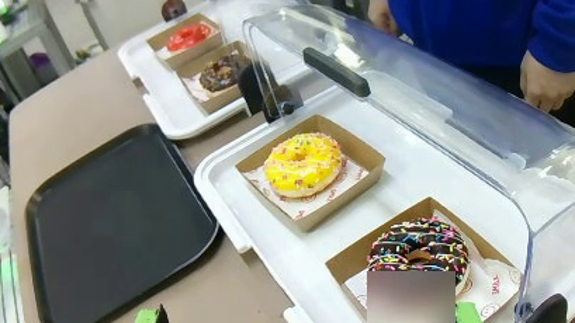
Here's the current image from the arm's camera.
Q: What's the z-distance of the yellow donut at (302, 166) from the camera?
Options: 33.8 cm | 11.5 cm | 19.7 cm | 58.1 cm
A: 58.1 cm
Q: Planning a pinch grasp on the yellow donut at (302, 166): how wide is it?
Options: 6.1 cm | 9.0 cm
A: 9.0 cm
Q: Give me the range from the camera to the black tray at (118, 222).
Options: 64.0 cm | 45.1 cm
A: 64.0 cm
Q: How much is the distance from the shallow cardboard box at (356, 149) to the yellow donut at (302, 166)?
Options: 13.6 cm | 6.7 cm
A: 6.7 cm
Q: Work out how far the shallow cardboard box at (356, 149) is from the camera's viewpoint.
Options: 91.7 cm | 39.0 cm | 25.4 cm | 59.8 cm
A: 59.8 cm
